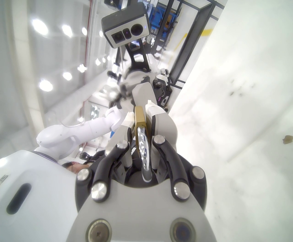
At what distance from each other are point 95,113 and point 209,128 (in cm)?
574.3

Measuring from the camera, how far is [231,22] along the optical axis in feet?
0.993

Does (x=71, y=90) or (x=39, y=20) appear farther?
(x=71, y=90)

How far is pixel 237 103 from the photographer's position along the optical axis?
22.5cm

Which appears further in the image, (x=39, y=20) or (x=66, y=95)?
(x=66, y=95)

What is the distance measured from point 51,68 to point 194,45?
148.21 inches

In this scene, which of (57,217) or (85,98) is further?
(85,98)

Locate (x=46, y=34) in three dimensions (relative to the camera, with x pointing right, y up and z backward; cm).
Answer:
(-241.4, 203.1, -251.8)

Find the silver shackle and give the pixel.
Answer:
[143, 142]

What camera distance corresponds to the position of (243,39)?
248 mm

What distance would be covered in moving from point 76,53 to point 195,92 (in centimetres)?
467.4

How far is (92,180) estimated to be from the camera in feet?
0.228

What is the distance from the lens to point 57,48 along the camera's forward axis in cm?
297.6

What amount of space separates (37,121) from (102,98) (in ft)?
8.966

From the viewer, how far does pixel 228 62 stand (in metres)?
0.279

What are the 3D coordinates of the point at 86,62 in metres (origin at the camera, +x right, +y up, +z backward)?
(-2.291, 2.162, -4.340)

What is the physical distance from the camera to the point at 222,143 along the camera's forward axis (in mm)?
234

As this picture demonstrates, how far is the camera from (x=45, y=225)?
8.39 inches
